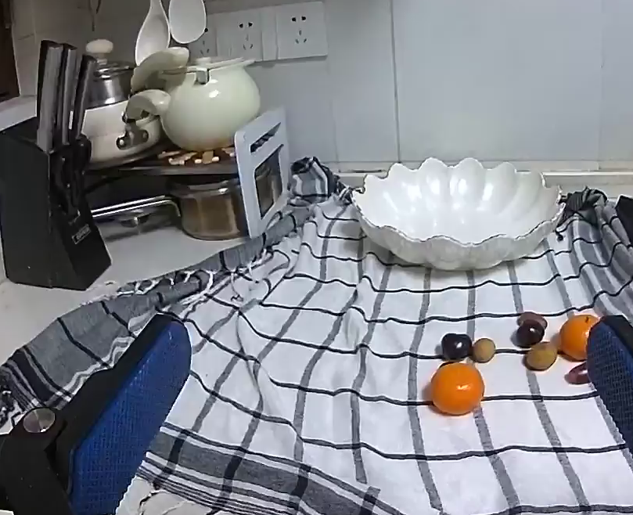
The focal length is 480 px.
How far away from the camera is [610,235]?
20.55 inches

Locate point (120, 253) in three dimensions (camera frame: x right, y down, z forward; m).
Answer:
(-0.318, 0.002, 0.734)

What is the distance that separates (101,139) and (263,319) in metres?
0.399

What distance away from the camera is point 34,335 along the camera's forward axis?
0.541 m

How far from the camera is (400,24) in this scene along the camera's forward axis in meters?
0.676

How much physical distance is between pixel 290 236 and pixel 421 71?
32.9cm

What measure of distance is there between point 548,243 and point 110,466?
61.8 cm

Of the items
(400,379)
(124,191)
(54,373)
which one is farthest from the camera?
(124,191)

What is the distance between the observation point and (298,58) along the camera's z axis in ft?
2.435

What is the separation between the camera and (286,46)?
735 mm

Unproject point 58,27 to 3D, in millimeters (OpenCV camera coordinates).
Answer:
(-480, -380, 702)

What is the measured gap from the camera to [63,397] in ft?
1.439

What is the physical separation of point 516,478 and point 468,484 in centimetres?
3.5

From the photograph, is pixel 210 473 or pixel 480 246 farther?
pixel 480 246

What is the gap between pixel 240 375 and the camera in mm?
458

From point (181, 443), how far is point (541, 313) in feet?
1.250

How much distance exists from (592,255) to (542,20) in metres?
0.370

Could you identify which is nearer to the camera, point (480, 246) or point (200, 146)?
point (480, 246)

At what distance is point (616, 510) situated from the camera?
10.19 inches

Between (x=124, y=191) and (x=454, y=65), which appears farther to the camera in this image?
(x=124, y=191)

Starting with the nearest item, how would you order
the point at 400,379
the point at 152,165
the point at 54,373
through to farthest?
1. the point at 400,379
2. the point at 54,373
3. the point at 152,165

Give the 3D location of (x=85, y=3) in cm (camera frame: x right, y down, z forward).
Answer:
(-42.5, -41.8, 69.1)

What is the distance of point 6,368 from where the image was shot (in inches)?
17.77
